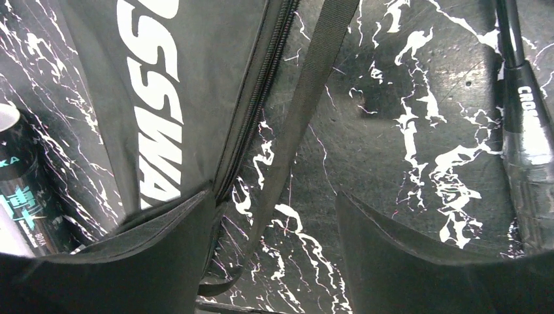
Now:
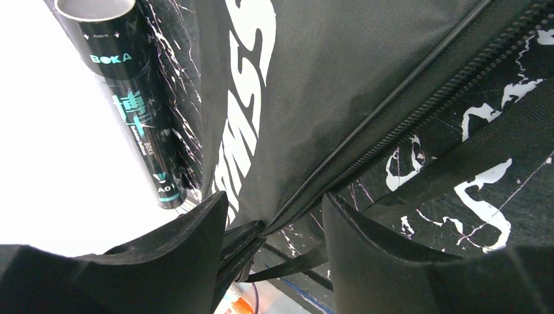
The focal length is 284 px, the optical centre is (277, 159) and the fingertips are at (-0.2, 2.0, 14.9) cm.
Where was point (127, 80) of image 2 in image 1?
[14, 179]
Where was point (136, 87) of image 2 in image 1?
[24, 183]
